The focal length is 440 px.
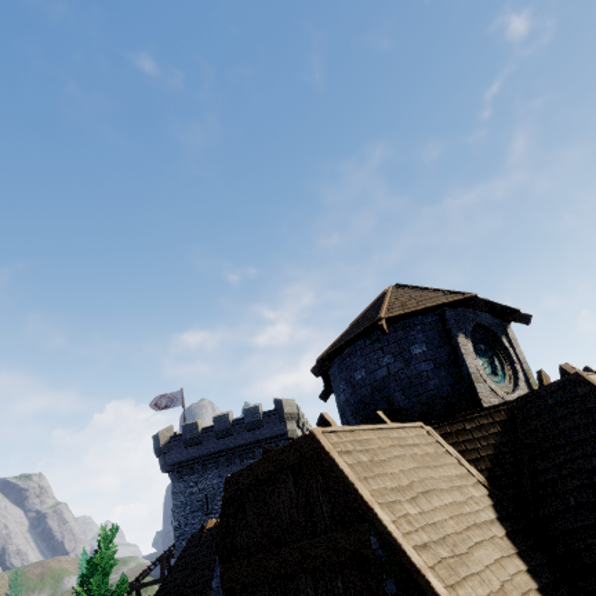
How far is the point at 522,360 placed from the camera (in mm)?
11785

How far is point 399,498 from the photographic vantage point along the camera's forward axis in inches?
253

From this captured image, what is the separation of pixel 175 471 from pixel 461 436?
3214 centimetres

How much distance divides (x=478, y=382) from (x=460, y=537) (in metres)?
4.34

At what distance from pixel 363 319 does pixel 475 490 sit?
599 centimetres

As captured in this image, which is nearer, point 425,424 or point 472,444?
point 472,444

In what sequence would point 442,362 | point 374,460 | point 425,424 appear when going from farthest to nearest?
point 442,362 → point 425,424 → point 374,460

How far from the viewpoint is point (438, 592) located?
4.94 m

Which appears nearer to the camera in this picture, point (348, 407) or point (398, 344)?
point (398, 344)

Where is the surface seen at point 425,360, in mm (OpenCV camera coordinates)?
(3094, 1603, 10230)

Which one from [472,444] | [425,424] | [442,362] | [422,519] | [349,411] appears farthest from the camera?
[349,411]

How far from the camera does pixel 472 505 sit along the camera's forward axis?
6.95 meters

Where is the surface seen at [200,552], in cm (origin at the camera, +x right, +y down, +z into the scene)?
(-380, 1034, 1765)

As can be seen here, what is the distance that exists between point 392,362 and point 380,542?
5262mm

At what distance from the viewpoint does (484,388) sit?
977 centimetres

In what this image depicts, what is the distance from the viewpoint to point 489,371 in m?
10.9

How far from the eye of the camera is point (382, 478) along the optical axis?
6.80m

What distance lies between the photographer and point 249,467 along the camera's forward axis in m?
8.62

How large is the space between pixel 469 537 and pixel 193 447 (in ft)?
108

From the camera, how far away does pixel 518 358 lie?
38.7ft

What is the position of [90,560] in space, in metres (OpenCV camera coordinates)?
(-7.02, 9.18, 15.61)

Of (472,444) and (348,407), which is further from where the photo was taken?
(348,407)

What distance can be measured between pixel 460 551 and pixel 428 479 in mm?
1507
